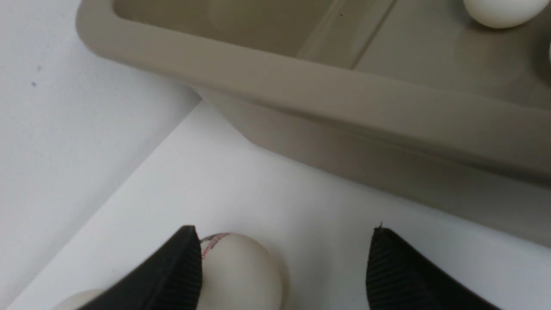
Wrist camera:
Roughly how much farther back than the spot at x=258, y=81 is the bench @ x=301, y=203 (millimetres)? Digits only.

79

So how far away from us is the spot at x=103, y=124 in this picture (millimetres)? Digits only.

185

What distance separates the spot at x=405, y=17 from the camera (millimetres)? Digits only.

216

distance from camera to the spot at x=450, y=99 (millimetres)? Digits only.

74

